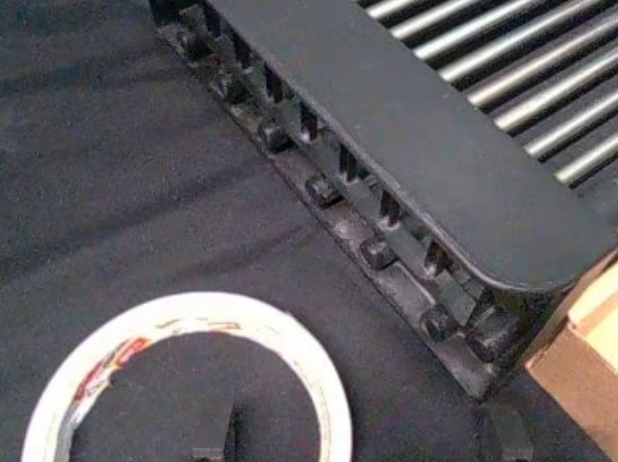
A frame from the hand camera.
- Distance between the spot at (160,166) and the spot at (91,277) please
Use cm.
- The vector from the spot at (160,166) to the spot at (91,277) has a length of 5 centimetres.
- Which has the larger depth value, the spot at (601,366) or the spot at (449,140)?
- Between the spot at (601,366) and the spot at (449,140), the greater distance from the camera belongs to the spot at (601,366).
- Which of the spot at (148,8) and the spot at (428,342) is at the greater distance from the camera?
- When the spot at (148,8) and the spot at (428,342) are compared by camera distance, the farther is the spot at (148,8).
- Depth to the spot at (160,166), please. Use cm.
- The spot at (160,166) appears at a camera distance of 25 centimetres.
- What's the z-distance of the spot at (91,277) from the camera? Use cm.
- Measured from the camera, the spot at (91,277) is 22 centimetres away.
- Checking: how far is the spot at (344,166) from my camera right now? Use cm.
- From where the picture was taken, the spot at (344,166) is about 21 centimetres away.
